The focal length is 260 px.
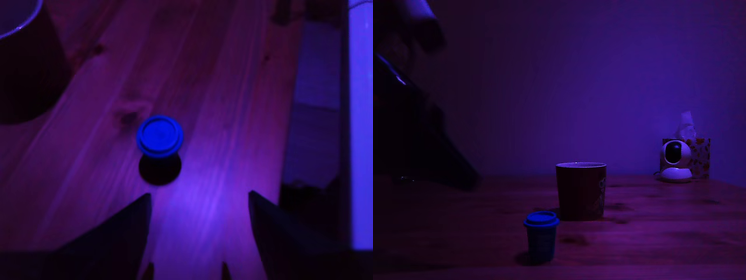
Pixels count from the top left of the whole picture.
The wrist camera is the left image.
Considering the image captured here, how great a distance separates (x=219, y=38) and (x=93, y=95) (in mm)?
158

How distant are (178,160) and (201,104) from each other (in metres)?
0.066

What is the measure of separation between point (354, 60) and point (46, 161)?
32.5 cm

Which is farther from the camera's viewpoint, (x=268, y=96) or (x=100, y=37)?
(x=100, y=37)

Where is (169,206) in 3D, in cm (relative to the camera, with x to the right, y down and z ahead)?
(-1.6, 5.3, 21.8)

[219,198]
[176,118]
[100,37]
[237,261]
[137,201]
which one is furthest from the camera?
[100,37]

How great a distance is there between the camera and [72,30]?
31.3cm

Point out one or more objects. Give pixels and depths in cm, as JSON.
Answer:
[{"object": "cup", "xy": [23, 58], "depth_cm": 21.3}, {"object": "capsule", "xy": [160, 135], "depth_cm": 20.3}]

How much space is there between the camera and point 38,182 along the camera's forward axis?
225 mm

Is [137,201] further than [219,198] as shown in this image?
No

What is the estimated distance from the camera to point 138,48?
301 mm

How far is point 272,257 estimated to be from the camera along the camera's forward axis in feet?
0.317

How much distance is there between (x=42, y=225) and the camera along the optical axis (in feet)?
0.684

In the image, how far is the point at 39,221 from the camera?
210 millimetres

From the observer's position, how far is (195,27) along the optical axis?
0.318 metres

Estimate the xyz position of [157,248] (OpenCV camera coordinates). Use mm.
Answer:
(-23, 82, 202)

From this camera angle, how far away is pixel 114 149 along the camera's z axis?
241 mm

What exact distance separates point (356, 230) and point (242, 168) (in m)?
0.097
